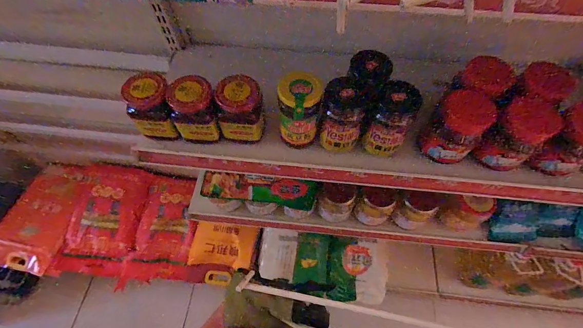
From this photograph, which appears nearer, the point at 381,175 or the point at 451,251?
the point at 381,175

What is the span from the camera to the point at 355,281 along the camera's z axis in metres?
1.164

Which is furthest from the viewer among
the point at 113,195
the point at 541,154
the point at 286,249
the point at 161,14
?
the point at 113,195

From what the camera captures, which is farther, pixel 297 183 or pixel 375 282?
pixel 375 282

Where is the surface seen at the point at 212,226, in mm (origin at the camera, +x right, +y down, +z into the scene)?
(-319, 252, 1197)

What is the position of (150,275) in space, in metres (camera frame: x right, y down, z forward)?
(-0.587, 0.467, 1.231)

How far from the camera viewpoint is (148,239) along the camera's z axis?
4.012ft

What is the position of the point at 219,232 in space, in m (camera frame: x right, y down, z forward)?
(-0.292, 0.279, 1.196)

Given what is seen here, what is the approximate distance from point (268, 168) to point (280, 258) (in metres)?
0.680

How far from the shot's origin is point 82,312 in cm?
138.9

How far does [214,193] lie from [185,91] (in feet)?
0.980

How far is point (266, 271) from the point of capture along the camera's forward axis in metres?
1.116

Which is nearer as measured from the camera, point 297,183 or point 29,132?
point 297,183

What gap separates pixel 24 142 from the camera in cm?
139.0

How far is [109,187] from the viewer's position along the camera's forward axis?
4.161 feet

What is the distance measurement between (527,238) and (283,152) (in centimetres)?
72.3

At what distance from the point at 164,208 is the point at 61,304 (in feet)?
2.511

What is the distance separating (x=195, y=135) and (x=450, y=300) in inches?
49.90

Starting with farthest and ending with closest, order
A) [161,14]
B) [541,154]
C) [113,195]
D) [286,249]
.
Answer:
[113,195] → [286,249] → [161,14] → [541,154]

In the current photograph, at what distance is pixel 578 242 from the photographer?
76.3 cm

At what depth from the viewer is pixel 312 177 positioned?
537 millimetres

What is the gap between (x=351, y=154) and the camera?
51.4cm

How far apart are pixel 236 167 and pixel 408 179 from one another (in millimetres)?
306
